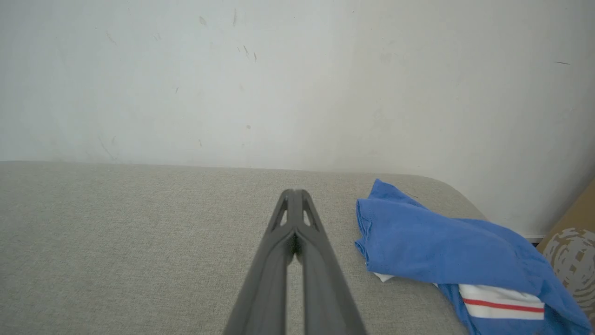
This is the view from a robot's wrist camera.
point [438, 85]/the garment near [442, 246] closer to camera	the garment near [442, 246]
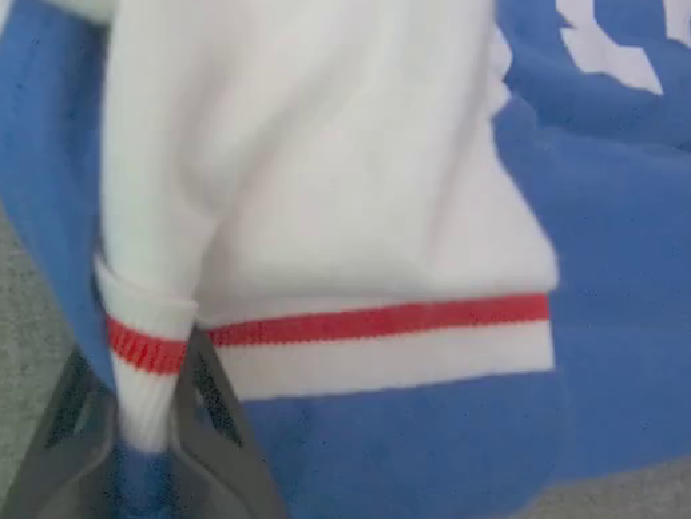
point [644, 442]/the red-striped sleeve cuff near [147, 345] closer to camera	the red-striped sleeve cuff near [147, 345]
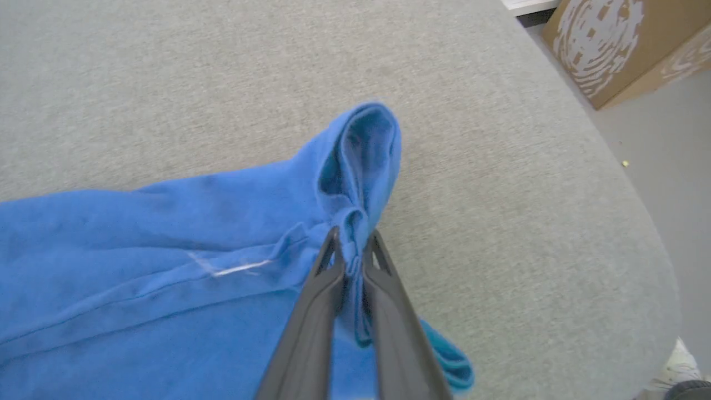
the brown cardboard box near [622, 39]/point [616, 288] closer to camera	point [616, 288]
